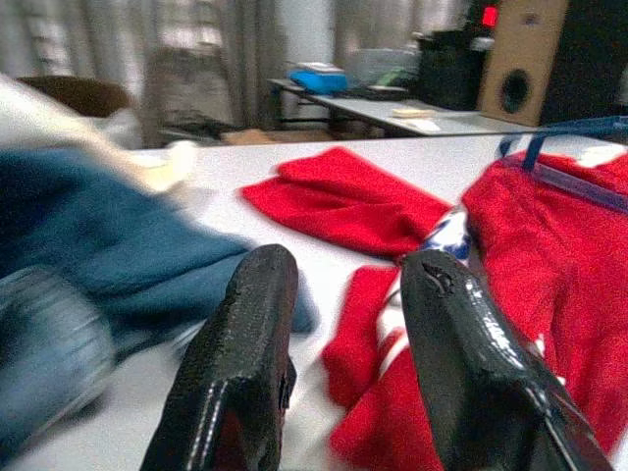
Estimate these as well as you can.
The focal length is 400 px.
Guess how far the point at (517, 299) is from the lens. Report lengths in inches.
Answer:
7.8 inches.
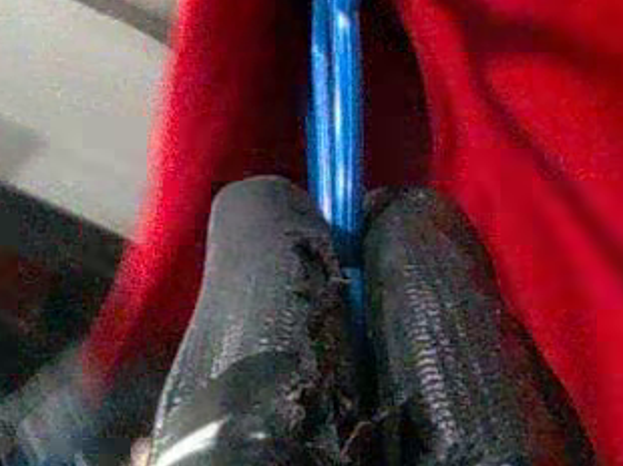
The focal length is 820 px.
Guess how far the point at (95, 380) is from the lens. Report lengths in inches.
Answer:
8.7 inches.
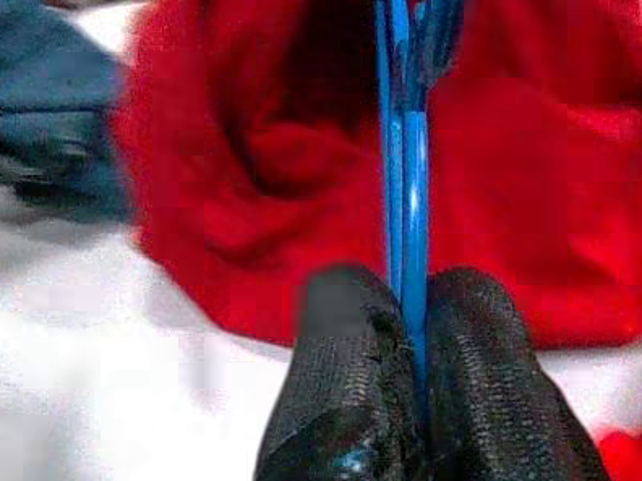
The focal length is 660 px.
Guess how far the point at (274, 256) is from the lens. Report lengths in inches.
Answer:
10.7 inches.
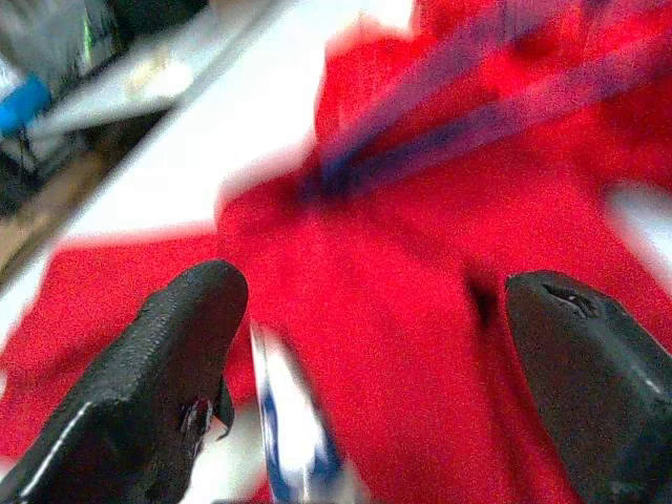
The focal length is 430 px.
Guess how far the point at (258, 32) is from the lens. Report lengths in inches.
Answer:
22.0 inches.
